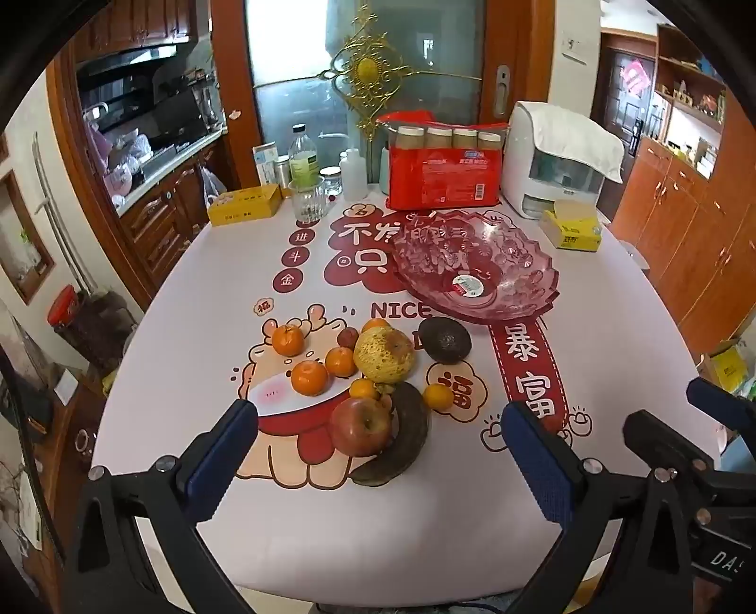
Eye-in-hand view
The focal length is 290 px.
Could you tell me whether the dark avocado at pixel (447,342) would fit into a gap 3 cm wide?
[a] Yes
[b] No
b
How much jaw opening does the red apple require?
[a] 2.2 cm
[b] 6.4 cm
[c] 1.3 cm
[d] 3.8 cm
b
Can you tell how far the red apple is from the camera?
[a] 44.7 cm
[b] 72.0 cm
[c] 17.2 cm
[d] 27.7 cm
d
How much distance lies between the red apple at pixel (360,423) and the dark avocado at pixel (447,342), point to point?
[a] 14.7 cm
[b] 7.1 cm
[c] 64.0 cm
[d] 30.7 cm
a
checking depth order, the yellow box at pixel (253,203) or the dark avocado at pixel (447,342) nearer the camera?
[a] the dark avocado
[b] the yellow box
a
